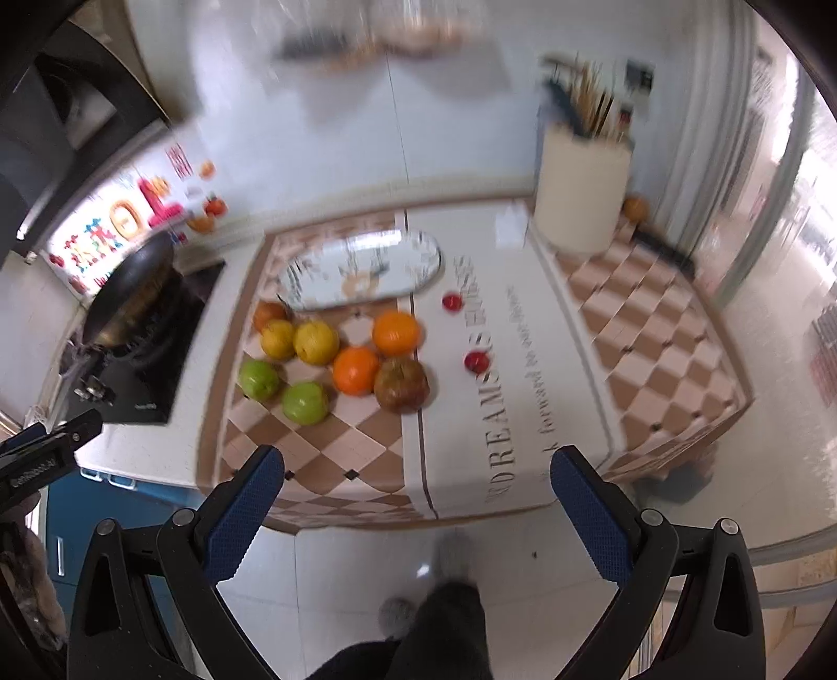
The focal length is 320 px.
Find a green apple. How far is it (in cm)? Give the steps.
Location: (303, 400)
Opposite edges: (305, 382), (305, 425)
Size in the image = 425 - 382 = 43 px
Physical size ~ 5.2 cm
Depth = focal length * physical size / size in the image = 320 * 5.2 / 43 = 38.7 cm
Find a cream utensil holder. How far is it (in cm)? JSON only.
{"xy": [582, 185], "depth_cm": 39.0}
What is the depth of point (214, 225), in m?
0.62
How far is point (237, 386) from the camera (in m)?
0.44
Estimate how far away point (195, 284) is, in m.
0.60
